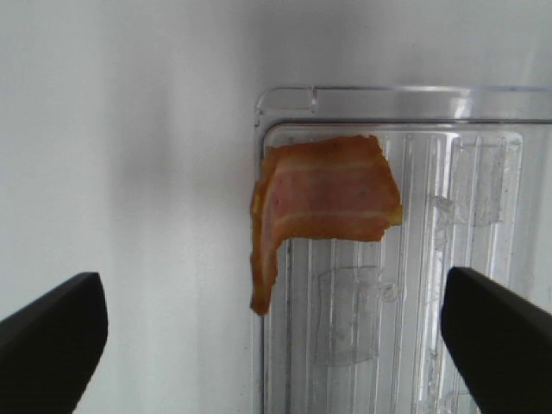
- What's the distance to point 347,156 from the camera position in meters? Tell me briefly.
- Somewhere near 0.193 metres.
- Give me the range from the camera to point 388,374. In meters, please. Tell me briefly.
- It's roughly 0.218 metres from the lens.
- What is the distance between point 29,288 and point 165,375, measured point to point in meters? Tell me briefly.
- Close to 0.075 metres.
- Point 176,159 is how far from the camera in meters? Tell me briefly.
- The depth is 0.190 metres.
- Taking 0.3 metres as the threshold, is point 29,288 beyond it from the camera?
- no
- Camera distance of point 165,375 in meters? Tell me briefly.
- 0.208 metres or so.
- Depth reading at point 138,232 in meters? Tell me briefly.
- Depth: 0.194 metres.
